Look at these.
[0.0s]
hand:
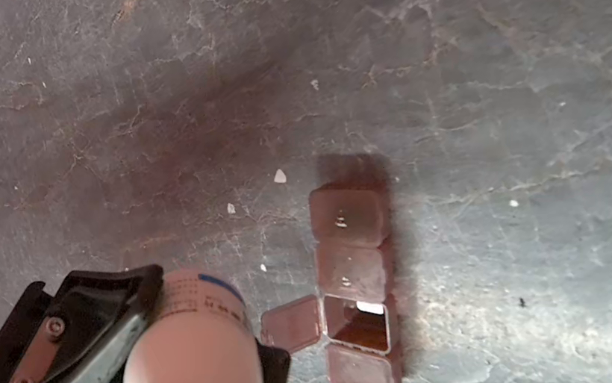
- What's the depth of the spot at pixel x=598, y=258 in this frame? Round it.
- Somewhere near 10 inches.
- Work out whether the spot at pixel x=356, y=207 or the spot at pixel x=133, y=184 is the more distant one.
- The spot at pixel x=133, y=184.
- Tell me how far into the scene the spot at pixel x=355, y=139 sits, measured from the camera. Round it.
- 11 inches, roughly.
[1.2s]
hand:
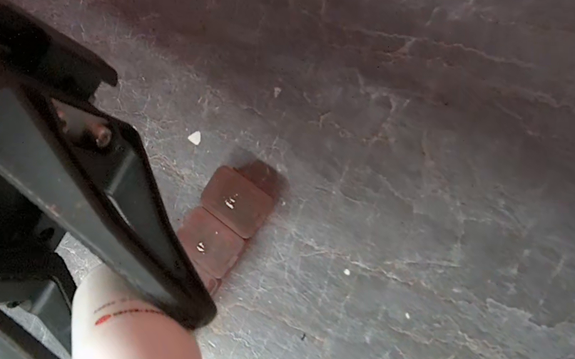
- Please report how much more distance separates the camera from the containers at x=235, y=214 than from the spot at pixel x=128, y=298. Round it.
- Just about 7 inches.
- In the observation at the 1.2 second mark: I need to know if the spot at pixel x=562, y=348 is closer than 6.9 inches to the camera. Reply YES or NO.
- NO
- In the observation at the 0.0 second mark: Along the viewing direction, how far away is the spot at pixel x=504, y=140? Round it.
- The camera is 10 inches from the spot at pixel x=504, y=140.
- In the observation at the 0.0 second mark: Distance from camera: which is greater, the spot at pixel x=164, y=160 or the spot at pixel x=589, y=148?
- The spot at pixel x=164, y=160 is further.
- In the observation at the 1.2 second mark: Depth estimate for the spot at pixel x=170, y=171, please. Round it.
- Around 13 inches.
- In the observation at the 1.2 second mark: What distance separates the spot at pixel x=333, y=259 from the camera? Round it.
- 12 inches, roughly.
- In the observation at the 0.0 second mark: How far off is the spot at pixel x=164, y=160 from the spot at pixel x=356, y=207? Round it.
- About 7 inches.
